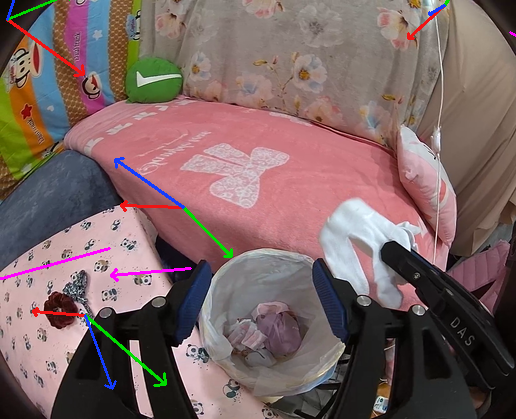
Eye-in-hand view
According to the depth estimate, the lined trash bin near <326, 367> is 8 inches from the camera.
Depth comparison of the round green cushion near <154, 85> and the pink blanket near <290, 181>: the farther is the round green cushion.
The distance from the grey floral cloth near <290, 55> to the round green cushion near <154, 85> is 28 inches.
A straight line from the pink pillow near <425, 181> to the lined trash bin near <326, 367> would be 21 inches long.
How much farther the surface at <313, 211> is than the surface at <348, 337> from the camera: 14 inches.
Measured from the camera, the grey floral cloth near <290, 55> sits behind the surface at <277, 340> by 10 inches.
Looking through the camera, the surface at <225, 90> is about 34 inches away.
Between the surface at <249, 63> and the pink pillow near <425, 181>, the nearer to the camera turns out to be the pink pillow near <425, 181>.
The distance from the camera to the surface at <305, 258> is 14 inches.
